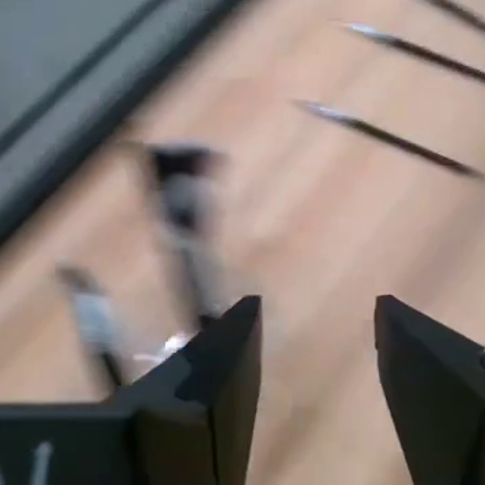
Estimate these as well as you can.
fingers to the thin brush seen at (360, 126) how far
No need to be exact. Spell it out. Twenty-six centimetres.
